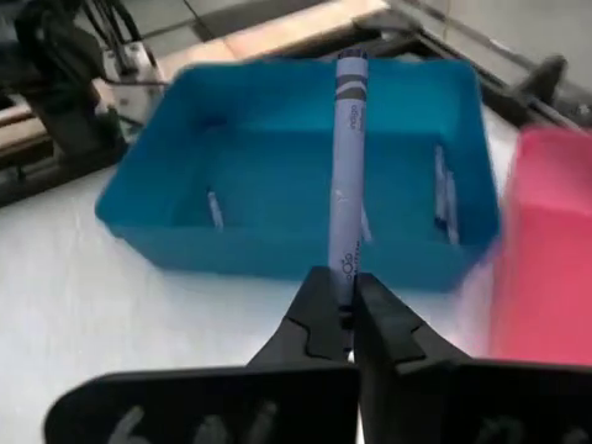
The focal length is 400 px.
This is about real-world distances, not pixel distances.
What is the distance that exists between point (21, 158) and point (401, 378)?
45.4cm

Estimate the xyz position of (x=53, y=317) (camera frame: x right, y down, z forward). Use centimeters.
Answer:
(-17.5, 6.9, 29.0)

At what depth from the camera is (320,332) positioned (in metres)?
0.07

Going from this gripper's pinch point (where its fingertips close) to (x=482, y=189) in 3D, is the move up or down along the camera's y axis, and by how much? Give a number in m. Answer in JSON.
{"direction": "up", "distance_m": 0.040}

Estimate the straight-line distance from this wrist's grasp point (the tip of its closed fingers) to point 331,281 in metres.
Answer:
0.01

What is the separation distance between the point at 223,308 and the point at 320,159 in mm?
160

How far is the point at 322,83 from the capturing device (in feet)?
1.16

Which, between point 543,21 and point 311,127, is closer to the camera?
point 311,127

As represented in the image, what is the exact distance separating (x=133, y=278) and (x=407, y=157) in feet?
0.82

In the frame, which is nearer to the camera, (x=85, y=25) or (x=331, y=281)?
(x=331, y=281)

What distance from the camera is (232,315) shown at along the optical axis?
276 mm

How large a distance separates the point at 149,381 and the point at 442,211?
0.30m

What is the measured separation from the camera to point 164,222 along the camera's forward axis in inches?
12.86

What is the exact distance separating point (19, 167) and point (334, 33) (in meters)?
0.36

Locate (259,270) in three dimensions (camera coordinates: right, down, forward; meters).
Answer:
(-0.025, 0.034, 0.281)

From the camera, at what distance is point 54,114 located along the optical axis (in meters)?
0.35

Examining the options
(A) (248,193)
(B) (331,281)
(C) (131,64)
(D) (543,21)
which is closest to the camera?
(B) (331,281)

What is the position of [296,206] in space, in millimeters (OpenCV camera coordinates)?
(1, -13, 330)

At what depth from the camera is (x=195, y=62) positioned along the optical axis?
1.582 feet

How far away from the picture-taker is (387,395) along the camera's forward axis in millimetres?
67

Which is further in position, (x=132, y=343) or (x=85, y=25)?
(x=85, y=25)

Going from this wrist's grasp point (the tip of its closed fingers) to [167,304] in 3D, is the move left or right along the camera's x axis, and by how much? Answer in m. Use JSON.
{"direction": "left", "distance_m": 0.105}

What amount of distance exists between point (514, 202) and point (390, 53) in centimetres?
23.1

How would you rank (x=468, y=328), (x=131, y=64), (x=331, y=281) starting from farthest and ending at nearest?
(x=131, y=64) → (x=468, y=328) → (x=331, y=281)

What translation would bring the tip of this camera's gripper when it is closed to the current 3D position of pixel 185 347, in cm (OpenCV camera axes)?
(-8.6, 6.4, 15.6)

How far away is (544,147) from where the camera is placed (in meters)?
0.28

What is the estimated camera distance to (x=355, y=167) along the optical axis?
0.319ft
